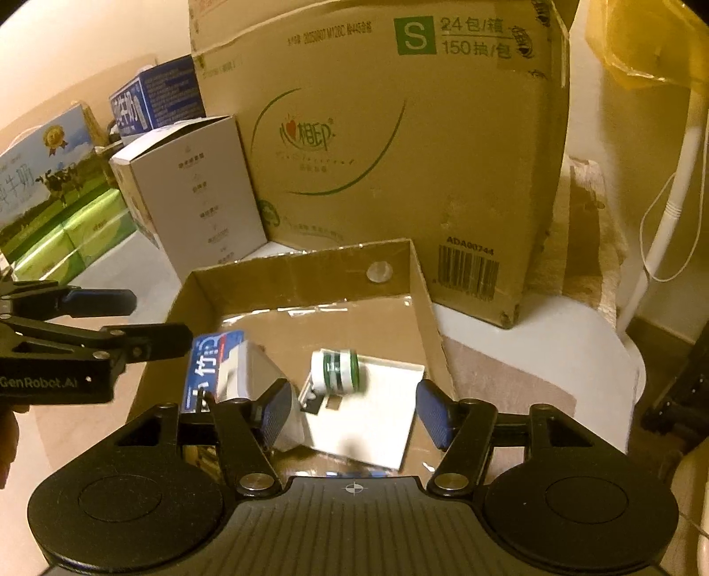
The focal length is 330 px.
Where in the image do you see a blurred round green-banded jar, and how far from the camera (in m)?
(339, 371), 0.239 m

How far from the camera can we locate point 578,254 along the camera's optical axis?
338 mm

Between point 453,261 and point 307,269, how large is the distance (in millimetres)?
129

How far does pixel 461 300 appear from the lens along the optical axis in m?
0.291

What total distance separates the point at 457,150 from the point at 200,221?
0.282 metres

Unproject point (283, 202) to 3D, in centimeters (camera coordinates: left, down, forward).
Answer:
(8.0, -12.0, 36.3)

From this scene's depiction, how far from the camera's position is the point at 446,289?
0.294 meters

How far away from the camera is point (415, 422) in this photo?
0.226 meters

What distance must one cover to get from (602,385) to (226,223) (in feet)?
1.418

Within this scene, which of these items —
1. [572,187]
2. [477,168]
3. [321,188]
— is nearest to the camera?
[477,168]

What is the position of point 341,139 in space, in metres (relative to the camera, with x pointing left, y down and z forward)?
(0.009, -0.141, 0.255)

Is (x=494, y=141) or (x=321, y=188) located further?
(x=321, y=188)

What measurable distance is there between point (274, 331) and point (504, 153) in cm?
24.6

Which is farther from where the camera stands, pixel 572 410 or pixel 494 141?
pixel 572 410

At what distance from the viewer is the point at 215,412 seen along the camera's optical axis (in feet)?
0.279

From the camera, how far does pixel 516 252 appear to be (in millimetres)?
225

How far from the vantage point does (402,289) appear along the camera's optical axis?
31.6cm

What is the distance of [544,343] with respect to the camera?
0.260 m
